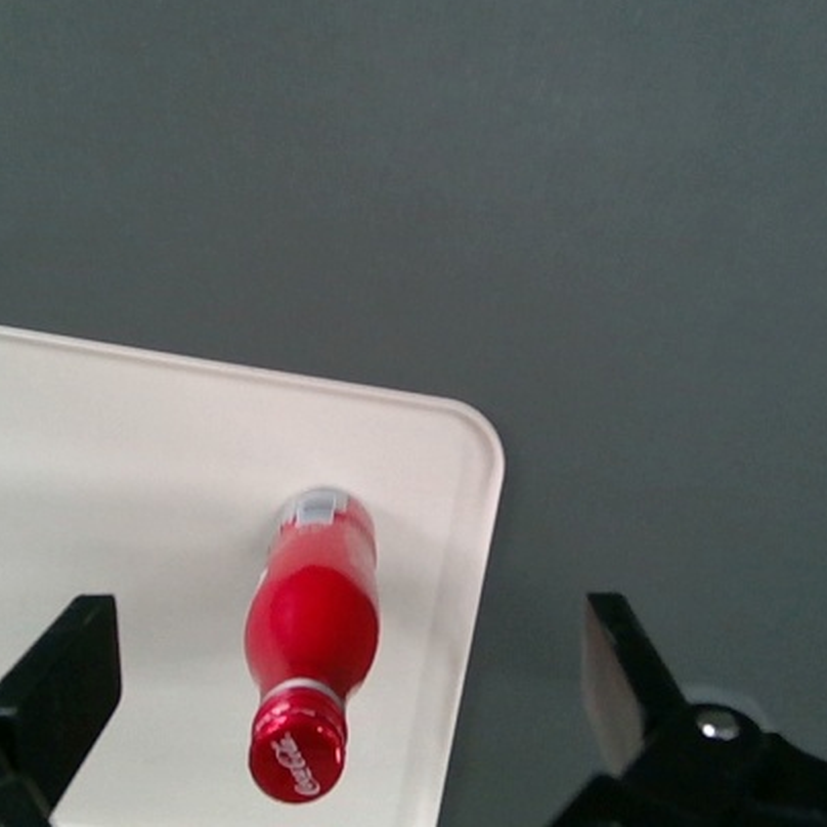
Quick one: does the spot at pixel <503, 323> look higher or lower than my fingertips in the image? higher
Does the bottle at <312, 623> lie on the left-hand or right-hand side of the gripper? left
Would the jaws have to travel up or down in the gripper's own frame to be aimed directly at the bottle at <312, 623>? down
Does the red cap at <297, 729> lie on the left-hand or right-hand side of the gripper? left
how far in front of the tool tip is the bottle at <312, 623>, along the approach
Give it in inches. 3.6in
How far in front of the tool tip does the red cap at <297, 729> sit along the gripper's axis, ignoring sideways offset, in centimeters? 4.7cm
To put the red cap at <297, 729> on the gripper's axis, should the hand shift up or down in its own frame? down
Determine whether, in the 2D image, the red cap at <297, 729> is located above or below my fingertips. below
